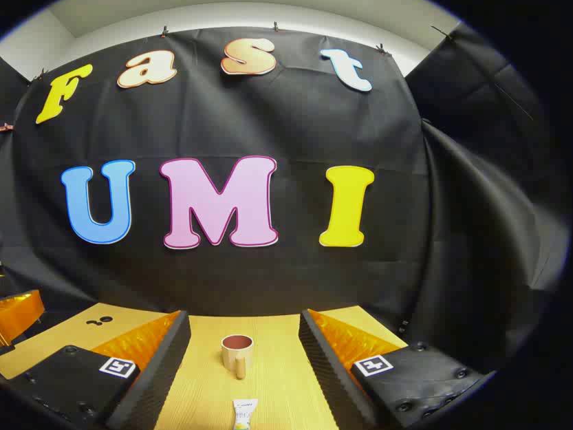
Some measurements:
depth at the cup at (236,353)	39.5 cm
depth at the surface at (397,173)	76.2 cm
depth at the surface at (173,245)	60.9 cm
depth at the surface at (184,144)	59.9 cm
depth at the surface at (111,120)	51.6 cm
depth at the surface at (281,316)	74.1 cm
